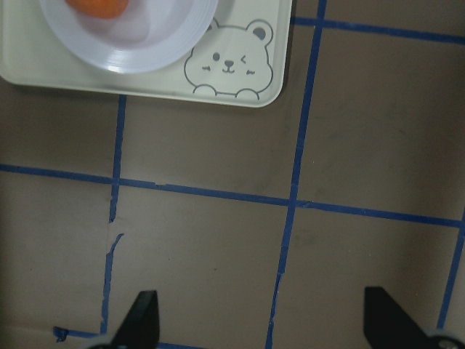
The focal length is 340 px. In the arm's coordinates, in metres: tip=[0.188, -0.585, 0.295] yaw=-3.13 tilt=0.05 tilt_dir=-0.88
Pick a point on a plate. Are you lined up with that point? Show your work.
Plate: at (155, 32)
Going straight down, the gripper lands at: (250, 200)
Error right in the image ≈ -0.116 m
Error up in the image ≈ 0.222 m
Image right, in the arm's axes = (cos(yaw), sin(yaw)) = (cos(-3.13), sin(-3.13)) = (-1.000, -0.012)
Image up, in the arm's axes = (-sin(yaw), cos(yaw)) = (0.012, -1.000)
Move = error right · image right + error up · image up = -0.116 · (-1.000, -0.012) + 0.222 · (0.012, -1.000) = (0.119, -0.221) m
Goal = tip + move = (0.188, -0.585) + (0.119, -0.221) = (0.307, -0.806) m
Length of the move = √(0.119² + (-0.221)²) = 0.251 m
Lined up (within 0.02 m)? 0.251 ≥ 0.02, so no
